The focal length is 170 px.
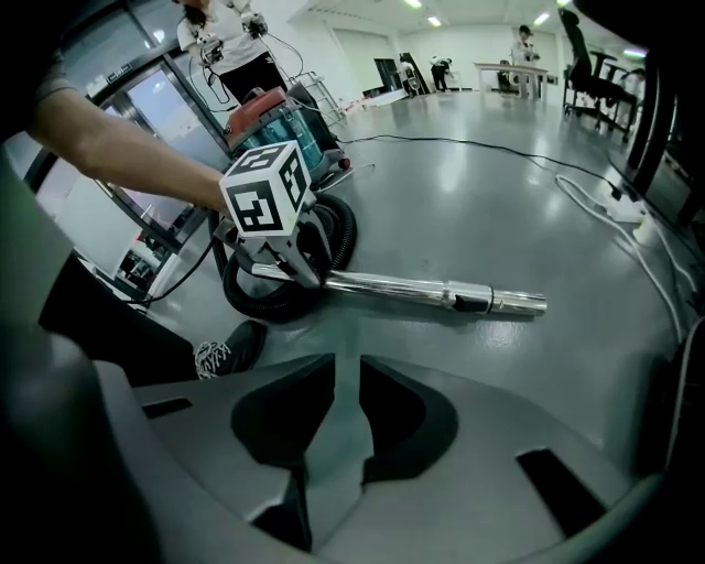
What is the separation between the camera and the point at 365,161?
68.5cm

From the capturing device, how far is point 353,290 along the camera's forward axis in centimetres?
28.3

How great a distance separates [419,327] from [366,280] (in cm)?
11.5

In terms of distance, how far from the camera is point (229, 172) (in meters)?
0.15

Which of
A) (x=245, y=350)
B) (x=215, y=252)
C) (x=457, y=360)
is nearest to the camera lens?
(x=457, y=360)

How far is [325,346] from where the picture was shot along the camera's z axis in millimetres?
293

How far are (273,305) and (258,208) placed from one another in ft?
0.77

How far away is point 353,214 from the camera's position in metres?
0.42

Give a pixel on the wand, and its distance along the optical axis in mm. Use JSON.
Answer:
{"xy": [430, 292], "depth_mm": 236}

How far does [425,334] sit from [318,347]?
190mm

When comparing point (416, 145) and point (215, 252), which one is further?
point (416, 145)

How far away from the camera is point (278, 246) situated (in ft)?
0.70

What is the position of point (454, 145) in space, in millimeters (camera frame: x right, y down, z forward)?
(436, -531, 509)

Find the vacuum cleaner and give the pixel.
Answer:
(277, 122)

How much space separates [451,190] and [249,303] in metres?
0.59

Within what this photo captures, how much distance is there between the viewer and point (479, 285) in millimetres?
218

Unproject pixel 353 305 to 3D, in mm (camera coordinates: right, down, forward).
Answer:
(10, 57, 316)

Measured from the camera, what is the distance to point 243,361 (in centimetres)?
31.2

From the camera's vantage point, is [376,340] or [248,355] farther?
[248,355]
